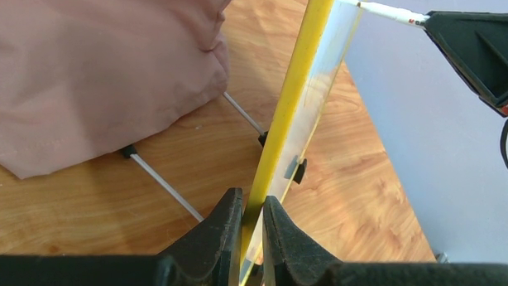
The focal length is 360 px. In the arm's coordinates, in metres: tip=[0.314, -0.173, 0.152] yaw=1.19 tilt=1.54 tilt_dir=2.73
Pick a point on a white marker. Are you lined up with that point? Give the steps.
White marker: at (401, 15)
Where the gripper would land if lowered vertically: (100, 276)
Error right in the image: about 0.091 m
Error up in the image: about 0.171 m
Image right, in the arm's axes = (cos(yaw), sin(yaw)) = (cos(1.19), sin(1.19)) = (0.372, 0.928)
Image up, in the arm's axes = (-sin(yaw), cos(yaw)) = (-0.928, 0.372)
Move = error right * image right + error up * image up = 0.091 * (0.372, 0.928) + 0.171 * (-0.928, 0.372) = (-0.125, 0.148) m
Goal = tip + move = (0.314, -0.173) + (-0.125, 0.148) = (0.189, -0.025) m
Distance to move = sqrt((-0.125)^2 + 0.148^2) = 0.194 m
Lined up (within 0.02 m)? 0.194 >= 0.02, so no
